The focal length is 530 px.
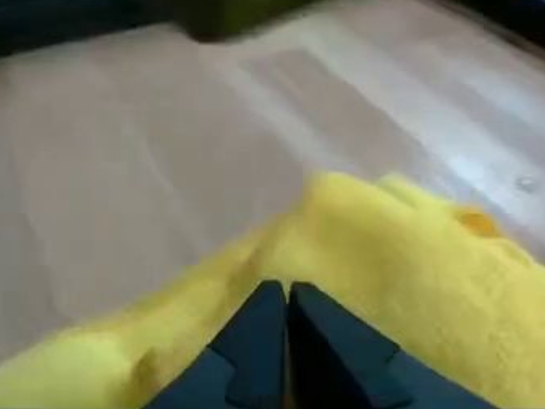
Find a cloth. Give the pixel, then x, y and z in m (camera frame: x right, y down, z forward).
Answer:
[461,301], at (0.040, 0.021, 0.113)

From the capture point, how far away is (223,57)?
0.227 m

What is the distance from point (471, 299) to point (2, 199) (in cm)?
13.6

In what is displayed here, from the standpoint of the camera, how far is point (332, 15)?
25.8 centimetres

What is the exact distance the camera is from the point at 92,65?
21.8 centimetres

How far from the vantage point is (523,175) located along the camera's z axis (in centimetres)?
17.8

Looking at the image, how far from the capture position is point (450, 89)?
0.700 feet

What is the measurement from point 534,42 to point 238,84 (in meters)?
0.146

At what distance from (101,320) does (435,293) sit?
77mm

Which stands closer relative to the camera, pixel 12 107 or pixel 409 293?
pixel 409 293

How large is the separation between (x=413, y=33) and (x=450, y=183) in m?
0.105

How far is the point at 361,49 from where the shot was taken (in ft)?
0.772

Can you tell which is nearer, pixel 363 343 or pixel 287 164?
pixel 363 343

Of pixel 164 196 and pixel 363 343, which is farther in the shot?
pixel 164 196

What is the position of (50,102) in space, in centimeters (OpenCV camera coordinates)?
(-8.5, -3.9, 19.8)

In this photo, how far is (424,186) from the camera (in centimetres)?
17.1

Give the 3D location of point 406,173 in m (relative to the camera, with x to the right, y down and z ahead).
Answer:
(0.044, -0.010, 0.175)

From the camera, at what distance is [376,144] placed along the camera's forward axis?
186 millimetres
